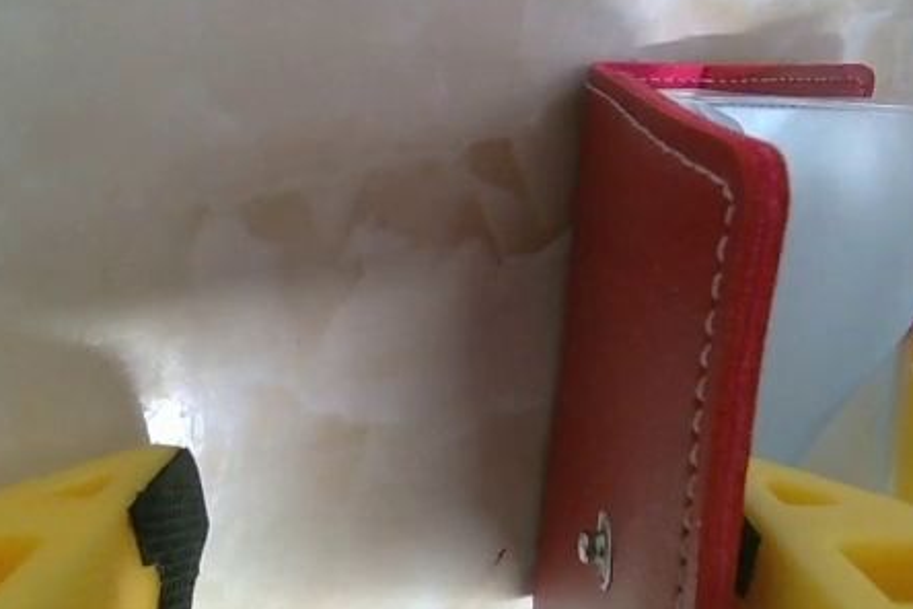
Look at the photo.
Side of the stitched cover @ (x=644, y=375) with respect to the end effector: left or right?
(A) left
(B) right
B
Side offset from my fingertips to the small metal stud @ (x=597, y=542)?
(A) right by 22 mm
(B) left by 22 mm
A
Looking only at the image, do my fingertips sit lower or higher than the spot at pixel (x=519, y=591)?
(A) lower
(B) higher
B
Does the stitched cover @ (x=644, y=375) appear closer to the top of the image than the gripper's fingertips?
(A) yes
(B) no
A
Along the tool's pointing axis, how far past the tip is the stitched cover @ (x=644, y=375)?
10 mm.
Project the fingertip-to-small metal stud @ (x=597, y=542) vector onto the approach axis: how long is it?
12 mm.
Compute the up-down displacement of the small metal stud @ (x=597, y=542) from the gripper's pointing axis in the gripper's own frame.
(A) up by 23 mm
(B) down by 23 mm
B
